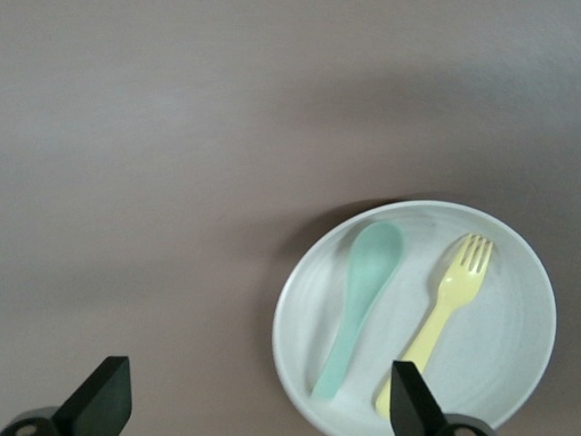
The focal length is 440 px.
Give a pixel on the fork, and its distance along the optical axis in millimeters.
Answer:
(440, 322), 330 millimeters

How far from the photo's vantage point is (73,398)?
120mm

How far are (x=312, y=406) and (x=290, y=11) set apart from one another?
0.928 feet

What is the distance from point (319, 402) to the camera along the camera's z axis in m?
0.341

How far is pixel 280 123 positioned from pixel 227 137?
3.8 cm

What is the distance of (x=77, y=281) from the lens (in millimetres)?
330

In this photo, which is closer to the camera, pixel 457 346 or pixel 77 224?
pixel 77 224

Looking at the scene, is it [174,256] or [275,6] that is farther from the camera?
[174,256]

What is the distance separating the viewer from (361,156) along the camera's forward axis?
1.019ft

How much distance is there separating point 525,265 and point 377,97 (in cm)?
15.9

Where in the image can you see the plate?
[514,317]

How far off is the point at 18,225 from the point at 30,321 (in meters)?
0.076

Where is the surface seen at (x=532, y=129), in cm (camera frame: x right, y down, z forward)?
(16.8, -6.2, 30.6)

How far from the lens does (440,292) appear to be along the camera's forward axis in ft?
1.061

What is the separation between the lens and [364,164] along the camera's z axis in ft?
1.024

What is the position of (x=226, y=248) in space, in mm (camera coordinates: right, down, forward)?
(-47, 22, 325)

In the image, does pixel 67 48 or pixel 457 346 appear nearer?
pixel 67 48

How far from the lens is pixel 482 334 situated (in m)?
0.341

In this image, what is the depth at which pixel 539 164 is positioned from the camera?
0.313 metres
